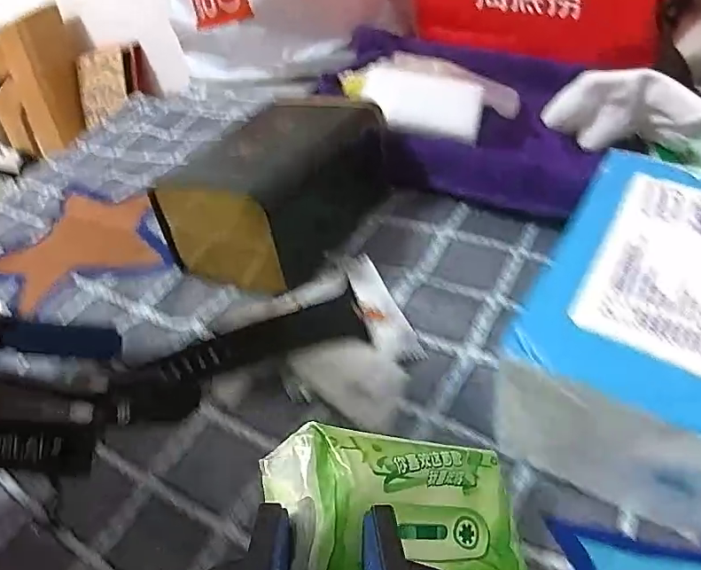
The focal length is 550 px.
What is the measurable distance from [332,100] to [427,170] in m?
0.071

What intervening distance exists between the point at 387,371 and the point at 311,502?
11.2cm

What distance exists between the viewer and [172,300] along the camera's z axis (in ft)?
0.944

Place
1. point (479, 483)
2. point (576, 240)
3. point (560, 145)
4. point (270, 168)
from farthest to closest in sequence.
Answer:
point (560, 145), point (270, 168), point (576, 240), point (479, 483)

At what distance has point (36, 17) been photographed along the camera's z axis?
0.788m

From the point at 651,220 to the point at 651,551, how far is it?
0.127 meters

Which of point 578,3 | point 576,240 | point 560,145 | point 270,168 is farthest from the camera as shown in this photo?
point 578,3

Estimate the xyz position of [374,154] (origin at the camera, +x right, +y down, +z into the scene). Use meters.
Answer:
(0.014, -0.077, 0.316)

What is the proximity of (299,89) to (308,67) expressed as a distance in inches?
0.97

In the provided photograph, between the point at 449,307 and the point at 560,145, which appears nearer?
the point at 449,307

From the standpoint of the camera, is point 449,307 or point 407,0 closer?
point 449,307

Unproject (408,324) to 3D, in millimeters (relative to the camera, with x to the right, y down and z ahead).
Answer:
(26, 18, 248)

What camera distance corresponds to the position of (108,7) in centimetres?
81.0

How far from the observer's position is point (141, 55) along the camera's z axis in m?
0.848

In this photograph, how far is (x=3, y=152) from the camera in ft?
3.715

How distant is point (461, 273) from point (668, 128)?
7.49 inches

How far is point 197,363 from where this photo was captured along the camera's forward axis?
0.221 metres

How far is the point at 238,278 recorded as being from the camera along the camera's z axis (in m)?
0.284

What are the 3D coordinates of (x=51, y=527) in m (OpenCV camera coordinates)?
(-0.124, 0.095, 0.184)

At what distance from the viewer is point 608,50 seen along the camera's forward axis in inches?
15.85

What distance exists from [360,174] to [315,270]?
63 millimetres

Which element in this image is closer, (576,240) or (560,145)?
(576,240)

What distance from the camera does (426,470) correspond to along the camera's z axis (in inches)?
5.10
